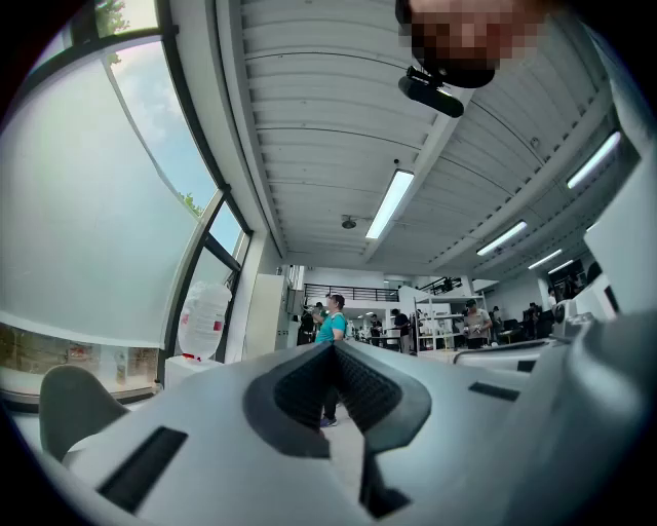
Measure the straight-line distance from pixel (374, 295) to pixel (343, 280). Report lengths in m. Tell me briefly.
Roughly 0.89 metres.

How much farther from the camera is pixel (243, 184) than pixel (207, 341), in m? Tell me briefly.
About 0.83 metres.

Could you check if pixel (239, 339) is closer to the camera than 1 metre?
nope

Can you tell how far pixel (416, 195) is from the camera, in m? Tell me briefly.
1.86 metres or so.

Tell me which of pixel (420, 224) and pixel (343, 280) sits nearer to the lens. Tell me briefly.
Pixel (420, 224) is closest.

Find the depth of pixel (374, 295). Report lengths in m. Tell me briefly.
The depth is 3.93 metres.

